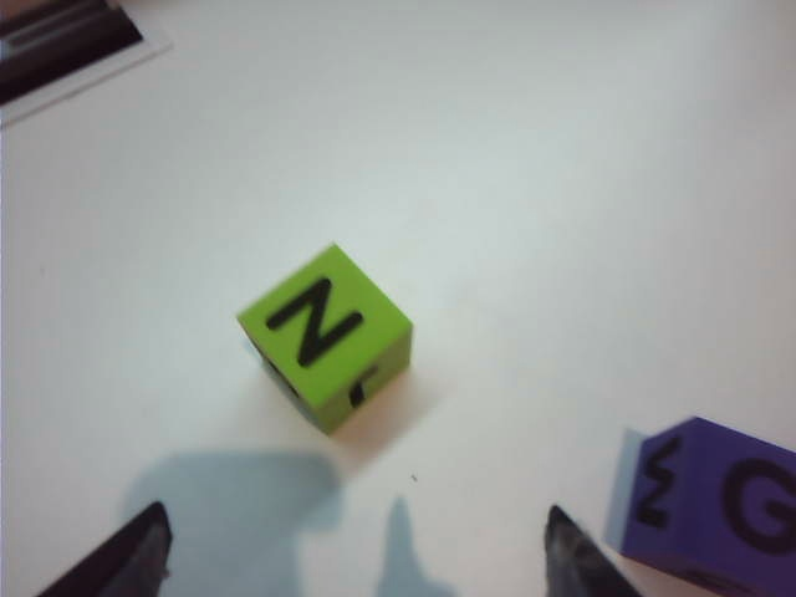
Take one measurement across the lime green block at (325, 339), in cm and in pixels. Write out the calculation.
Actual size ≈ 5.0 cm
Edges: (282, 374), (383, 294)
Size in the image = √((383 - 282)² + (374 - 294)²) = 129 px
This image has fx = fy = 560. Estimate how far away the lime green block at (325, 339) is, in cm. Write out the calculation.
Distance = focal length · actual size / size in the image = 560 · 5.0 / 129 = 21.7 cm
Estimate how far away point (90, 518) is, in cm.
23.4
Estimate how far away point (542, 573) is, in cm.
23.0
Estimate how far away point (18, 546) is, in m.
0.23
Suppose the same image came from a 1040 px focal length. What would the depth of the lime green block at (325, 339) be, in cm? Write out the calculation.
Distance = focal length · actual size / size in the image = 1040 · 5.0 / 129 = 40.3 cm
